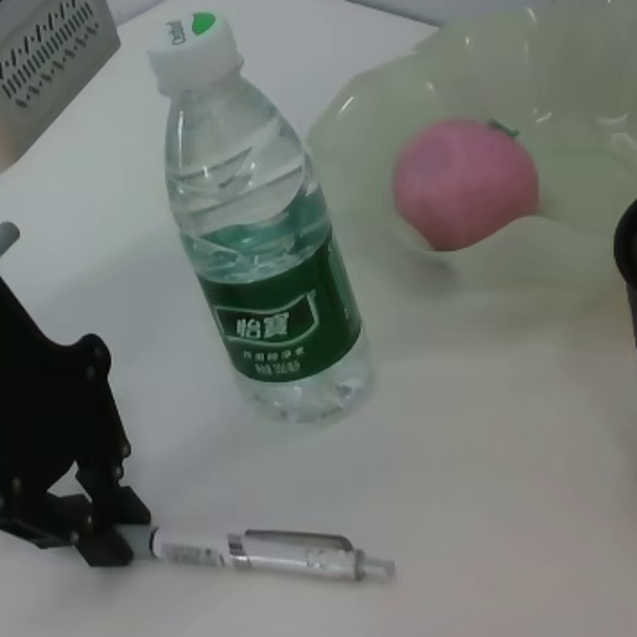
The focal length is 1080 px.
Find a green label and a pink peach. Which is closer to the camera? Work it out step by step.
Green label: at (284, 322), depth ~ 43.1 cm
Pink peach: at (465, 185), depth ~ 49.0 cm
Compare the depths: 43.1 < 49.0
Closer: green label
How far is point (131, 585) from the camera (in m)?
0.425
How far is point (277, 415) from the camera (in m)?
0.471
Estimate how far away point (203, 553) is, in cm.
42.3
